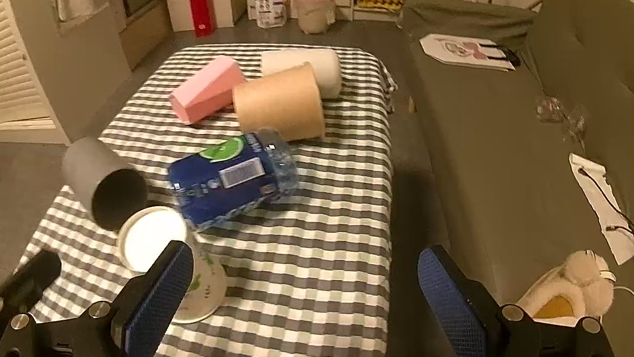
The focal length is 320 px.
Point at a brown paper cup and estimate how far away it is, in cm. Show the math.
Position in the image: (285, 100)
Edge pixels: (239, 121), (320, 98)
Size in the image = √((320 - 239)² + (121 - 98)²) = 84 px
Actual size ≈ 8.7 cm
Depth = focal length · actual size / size in the image = 320 · 8.7 / 84 = 33.1 cm
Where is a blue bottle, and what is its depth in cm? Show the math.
Position in the image: (217, 183)
Edge pixels: (177, 200), (290, 153)
Size in the image = √((290 - 177)² + (200 - 153)²) = 122 px
Actual size ≈ 10.5 cm
Depth = focal length · actual size / size in the image = 320 · 10.5 / 122 = 27.5 cm
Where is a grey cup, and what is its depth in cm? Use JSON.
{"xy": [109, 187], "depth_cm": 30.1}
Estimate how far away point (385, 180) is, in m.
0.327
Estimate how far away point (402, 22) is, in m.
1.092
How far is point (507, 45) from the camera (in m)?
1.007
